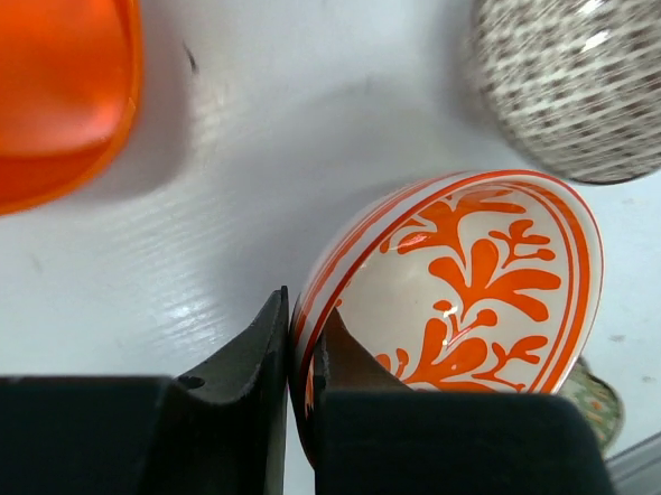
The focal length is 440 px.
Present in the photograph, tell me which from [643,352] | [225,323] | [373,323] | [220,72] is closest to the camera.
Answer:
[373,323]

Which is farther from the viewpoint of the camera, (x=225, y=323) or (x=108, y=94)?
(x=225, y=323)

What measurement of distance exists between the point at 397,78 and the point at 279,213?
8.3 cm

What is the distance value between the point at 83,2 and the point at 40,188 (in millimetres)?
90

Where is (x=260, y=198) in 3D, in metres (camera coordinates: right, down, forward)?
(-0.032, -0.022, 0.203)

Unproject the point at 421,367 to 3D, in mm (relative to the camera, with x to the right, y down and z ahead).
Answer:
(37, 48, 176)

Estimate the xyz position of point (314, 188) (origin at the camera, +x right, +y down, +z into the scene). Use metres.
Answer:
(-0.008, -0.028, 0.207)

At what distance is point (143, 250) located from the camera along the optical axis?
7.73 inches

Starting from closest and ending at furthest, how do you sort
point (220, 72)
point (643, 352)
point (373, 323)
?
point (373, 323), point (220, 72), point (643, 352)

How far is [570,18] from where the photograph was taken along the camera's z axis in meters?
0.21

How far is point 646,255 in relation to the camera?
0.26 metres

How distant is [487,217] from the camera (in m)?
0.15

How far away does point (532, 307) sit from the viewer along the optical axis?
0.17 meters

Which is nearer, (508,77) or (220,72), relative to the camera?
(220,72)

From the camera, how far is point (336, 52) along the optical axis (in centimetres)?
19.7

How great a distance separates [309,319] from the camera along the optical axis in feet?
0.36

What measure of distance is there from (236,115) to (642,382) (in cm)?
29.2

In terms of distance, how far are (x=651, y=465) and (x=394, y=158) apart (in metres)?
0.28

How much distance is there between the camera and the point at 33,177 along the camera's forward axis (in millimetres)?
159

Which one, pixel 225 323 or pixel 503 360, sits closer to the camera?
pixel 503 360

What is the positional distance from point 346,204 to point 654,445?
0.27 m

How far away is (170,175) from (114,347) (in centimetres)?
8.5

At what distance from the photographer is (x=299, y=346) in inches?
3.80
